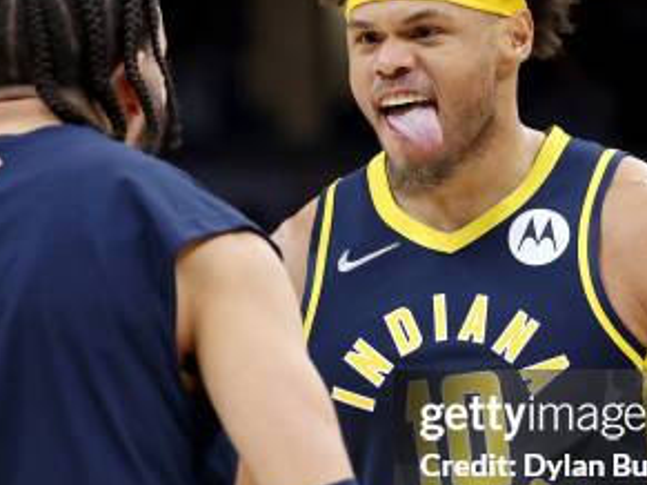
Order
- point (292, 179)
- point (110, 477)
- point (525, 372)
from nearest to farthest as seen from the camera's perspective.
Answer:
point (110, 477), point (525, 372), point (292, 179)

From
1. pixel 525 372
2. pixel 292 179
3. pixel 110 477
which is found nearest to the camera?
pixel 110 477

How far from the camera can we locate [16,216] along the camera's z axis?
596 centimetres

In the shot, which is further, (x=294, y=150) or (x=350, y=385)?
(x=294, y=150)

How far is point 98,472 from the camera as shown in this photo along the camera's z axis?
582 cm

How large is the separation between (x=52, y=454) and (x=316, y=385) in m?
0.39

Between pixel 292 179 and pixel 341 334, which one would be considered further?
pixel 292 179

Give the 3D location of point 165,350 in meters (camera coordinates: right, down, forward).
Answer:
(-0.22, 0.15, 5.91)

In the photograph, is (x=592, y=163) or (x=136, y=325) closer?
(x=136, y=325)

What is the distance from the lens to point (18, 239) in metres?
5.92

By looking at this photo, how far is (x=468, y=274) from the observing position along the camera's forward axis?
28.8 ft

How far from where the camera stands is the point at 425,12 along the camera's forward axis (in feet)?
28.8

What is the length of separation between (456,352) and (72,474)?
2.89 meters

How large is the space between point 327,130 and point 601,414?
2813 centimetres

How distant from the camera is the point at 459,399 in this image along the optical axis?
8.62 meters

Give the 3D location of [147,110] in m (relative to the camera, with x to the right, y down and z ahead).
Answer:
(-0.27, -0.20, 6.48)

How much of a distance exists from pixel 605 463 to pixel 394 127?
870 millimetres

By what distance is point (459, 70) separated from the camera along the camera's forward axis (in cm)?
880

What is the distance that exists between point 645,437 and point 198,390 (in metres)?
2.61

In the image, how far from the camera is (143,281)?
5.88 meters

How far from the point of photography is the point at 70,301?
5.84 meters

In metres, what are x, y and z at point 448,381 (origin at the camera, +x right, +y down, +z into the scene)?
(0.25, 0.28, 8.63)

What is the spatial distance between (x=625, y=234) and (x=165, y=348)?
2845mm
